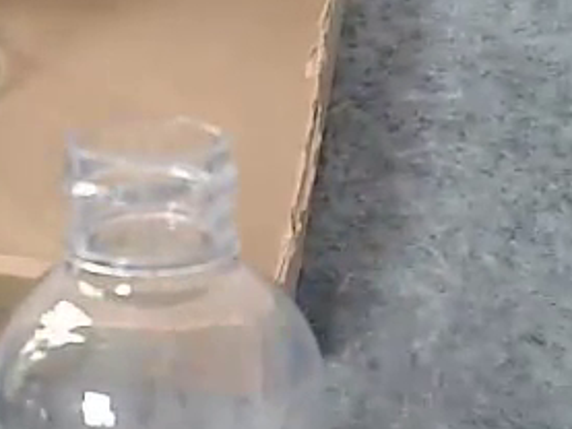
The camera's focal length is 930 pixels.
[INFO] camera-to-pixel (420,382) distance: 24.0 cm.
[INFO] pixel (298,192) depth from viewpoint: 21.6 cm.
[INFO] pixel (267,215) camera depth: 27.1 cm.
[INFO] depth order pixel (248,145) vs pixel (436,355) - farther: Pixel (248,145).
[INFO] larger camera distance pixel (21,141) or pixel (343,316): Pixel (21,141).
